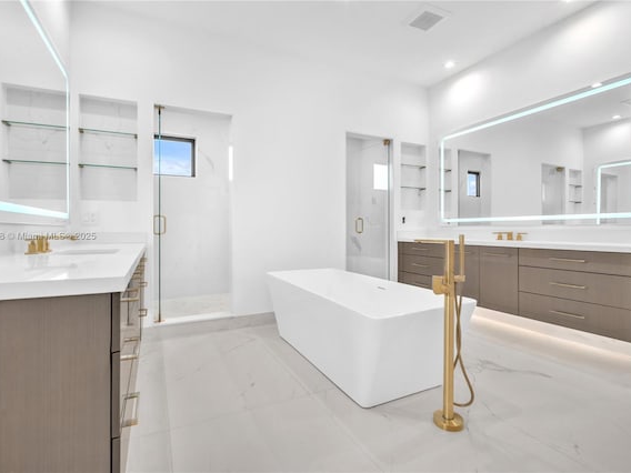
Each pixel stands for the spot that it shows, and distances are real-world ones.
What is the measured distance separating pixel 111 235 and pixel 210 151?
73.0 inches

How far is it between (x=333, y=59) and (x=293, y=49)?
476 mm

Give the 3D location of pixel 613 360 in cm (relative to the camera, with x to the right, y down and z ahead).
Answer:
(220, 91, 250)

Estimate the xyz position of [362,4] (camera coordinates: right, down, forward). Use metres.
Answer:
(0.40, -1.98, 2.85)

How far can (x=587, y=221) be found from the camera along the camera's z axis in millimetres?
2930

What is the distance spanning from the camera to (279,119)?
345cm

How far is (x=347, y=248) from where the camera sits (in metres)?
4.00

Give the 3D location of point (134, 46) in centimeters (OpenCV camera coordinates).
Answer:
(-157, -166, 286)

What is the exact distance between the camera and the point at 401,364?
185cm

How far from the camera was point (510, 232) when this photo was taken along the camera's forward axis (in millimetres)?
3389

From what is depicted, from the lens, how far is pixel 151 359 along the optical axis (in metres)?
2.46

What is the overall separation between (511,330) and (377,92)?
2988 mm

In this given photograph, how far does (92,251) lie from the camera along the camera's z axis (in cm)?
207

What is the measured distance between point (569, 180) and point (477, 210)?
957 mm

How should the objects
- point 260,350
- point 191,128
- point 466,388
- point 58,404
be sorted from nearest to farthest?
point 58,404, point 466,388, point 260,350, point 191,128

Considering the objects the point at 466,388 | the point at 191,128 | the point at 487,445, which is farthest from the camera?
the point at 191,128

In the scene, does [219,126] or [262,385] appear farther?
[219,126]

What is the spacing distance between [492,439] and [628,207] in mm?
2284

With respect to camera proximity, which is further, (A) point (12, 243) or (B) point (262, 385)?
(B) point (262, 385)

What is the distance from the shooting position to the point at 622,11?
2.65m

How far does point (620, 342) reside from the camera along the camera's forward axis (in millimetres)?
2621

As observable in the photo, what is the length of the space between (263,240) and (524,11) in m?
3.12

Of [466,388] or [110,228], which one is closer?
[466,388]
